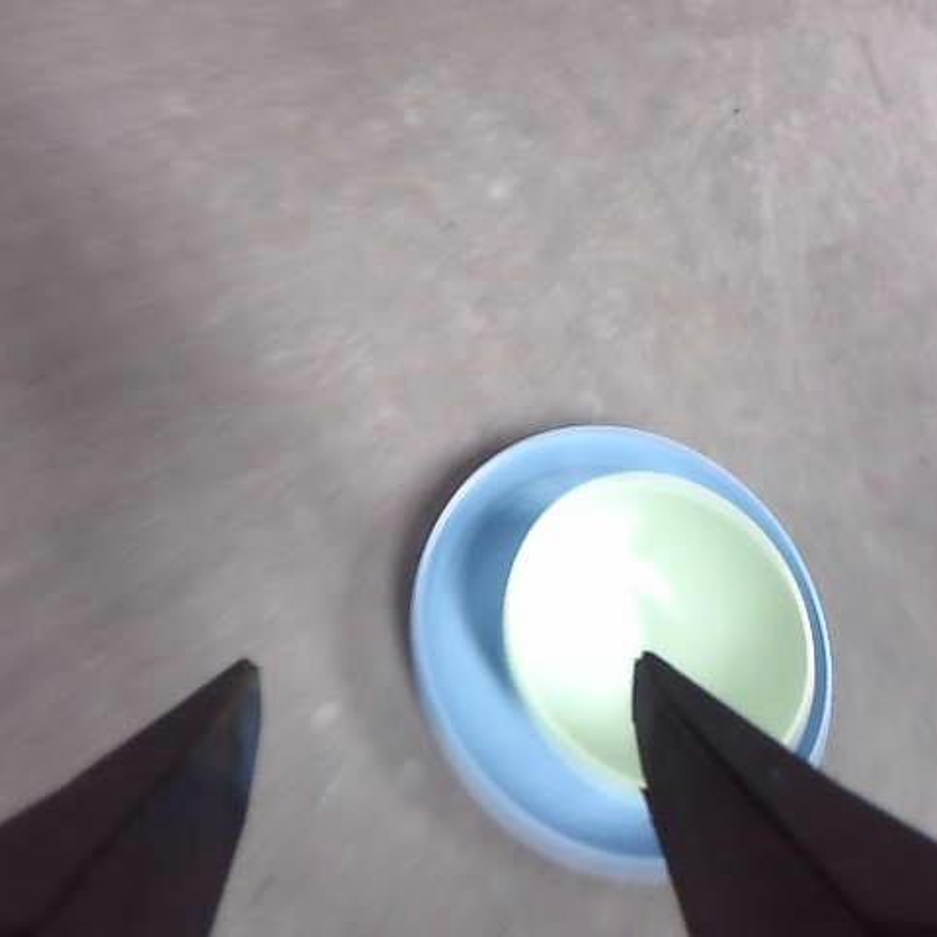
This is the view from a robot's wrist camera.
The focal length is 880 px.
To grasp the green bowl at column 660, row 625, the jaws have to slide right.
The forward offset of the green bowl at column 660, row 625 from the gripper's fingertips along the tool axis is 27cm.
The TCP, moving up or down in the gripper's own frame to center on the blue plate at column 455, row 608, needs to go 13cm down.
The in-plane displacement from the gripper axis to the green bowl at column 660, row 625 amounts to 10cm right and 15cm down.
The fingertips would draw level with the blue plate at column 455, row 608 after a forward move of 25cm.
